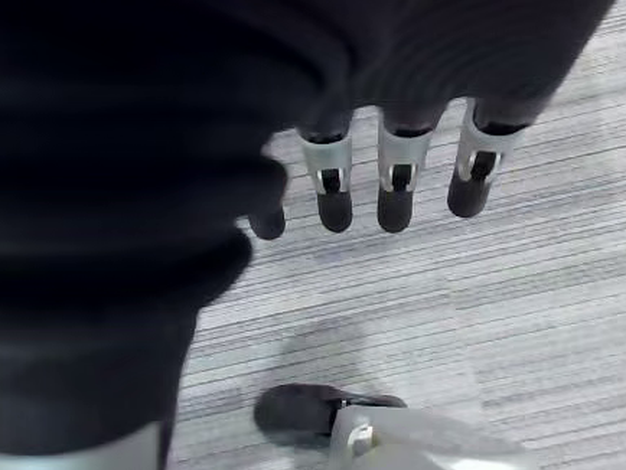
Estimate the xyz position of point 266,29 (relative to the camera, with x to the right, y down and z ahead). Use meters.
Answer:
(-0.006, -0.026, 0.060)

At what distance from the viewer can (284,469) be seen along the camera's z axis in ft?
1.709

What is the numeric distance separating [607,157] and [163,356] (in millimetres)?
626

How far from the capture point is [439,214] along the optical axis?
1.843 feet

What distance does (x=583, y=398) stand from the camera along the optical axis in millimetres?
494

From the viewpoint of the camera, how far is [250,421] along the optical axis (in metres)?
0.533

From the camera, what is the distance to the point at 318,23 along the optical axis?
0.215 ft

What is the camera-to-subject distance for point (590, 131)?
57.1cm

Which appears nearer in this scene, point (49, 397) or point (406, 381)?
point (49, 397)

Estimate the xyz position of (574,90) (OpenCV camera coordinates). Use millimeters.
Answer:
(333, -184, 588)

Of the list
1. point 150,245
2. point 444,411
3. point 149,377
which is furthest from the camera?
point 444,411

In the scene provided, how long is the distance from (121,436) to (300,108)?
2.98 inches

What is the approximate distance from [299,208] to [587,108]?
0.383 m

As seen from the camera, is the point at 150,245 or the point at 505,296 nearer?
the point at 150,245

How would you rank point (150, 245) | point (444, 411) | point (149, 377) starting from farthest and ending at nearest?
1. point (444, 411)
2. point (149, 377)
3. point (150, 245)

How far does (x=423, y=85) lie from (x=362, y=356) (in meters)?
0.470

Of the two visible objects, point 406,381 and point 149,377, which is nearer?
point 149,377

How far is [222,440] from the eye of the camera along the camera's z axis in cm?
53.7

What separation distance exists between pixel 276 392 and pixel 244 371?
52 mm

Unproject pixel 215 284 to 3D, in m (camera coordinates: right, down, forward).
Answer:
(-0.017, 0.009, 0.077)

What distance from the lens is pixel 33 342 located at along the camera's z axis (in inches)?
2.43

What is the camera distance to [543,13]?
79 mm

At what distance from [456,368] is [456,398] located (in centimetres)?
3.4
